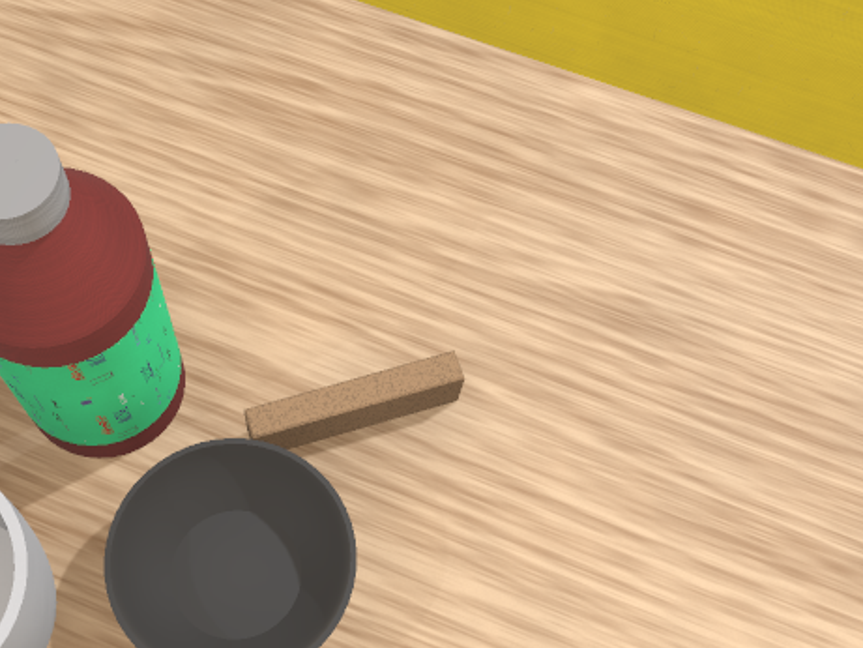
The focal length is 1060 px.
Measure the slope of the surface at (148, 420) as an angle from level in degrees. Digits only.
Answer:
90
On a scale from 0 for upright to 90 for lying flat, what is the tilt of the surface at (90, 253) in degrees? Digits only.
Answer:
32
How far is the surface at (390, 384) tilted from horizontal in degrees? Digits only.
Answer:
1
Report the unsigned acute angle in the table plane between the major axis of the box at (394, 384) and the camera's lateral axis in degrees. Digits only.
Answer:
19
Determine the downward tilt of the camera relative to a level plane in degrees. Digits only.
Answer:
63
